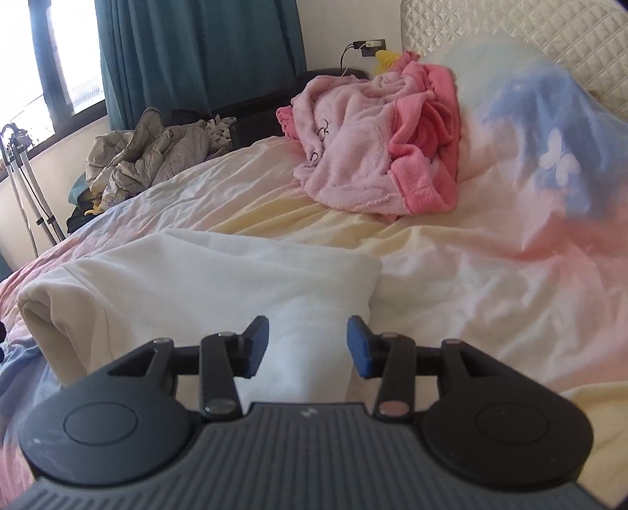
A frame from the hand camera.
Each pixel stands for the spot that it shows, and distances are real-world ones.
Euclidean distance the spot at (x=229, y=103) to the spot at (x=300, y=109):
115.7 centimeters
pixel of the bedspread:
(x=491, y=275)
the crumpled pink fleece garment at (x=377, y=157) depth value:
38.3 centimeters
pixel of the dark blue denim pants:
no dark blue denim pants visible
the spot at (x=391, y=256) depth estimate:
31.7 centimeters
